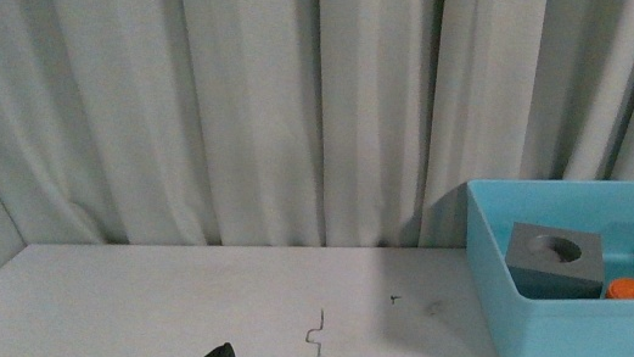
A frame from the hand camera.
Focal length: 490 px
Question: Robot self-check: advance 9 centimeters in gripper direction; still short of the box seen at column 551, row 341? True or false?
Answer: true

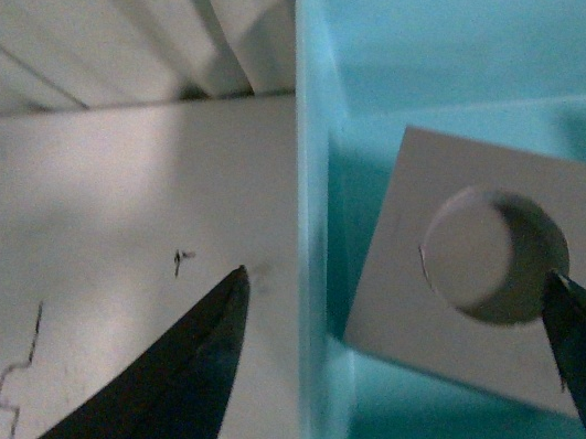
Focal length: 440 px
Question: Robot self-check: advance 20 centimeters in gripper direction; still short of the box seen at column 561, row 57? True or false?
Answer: false

